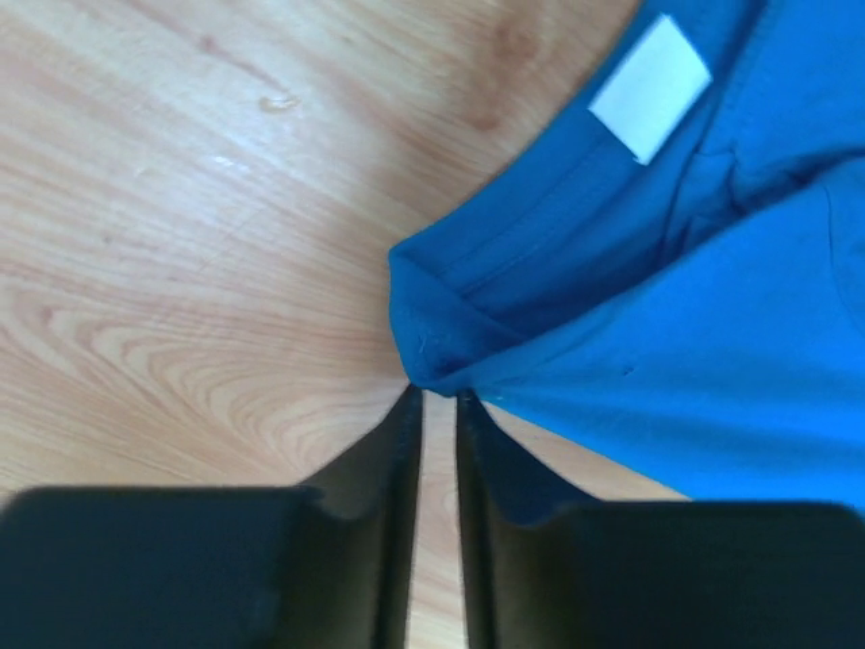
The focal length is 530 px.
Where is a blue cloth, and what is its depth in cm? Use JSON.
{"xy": [665, 311], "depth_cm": 14.6}
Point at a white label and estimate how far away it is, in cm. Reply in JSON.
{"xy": [658, 80], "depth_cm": 12.8}
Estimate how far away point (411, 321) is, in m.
0.143
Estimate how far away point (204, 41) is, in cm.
11.7
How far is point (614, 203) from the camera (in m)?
0.136
